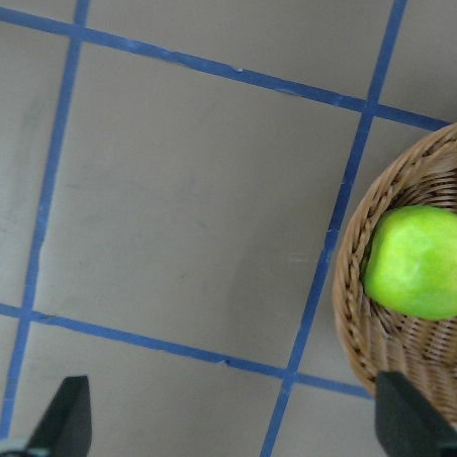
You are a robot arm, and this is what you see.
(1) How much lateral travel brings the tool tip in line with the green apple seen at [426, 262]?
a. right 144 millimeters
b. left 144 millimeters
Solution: a
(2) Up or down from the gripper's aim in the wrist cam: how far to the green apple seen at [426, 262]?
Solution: up 7 millimeters
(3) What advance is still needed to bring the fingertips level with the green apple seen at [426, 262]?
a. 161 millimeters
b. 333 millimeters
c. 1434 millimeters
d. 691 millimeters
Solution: a
